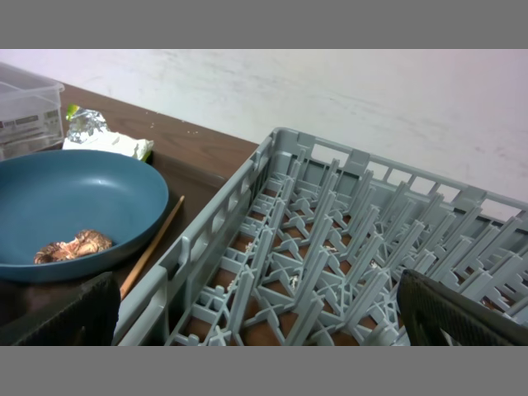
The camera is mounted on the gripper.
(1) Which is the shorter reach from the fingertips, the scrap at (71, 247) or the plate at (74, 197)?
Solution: the scrap
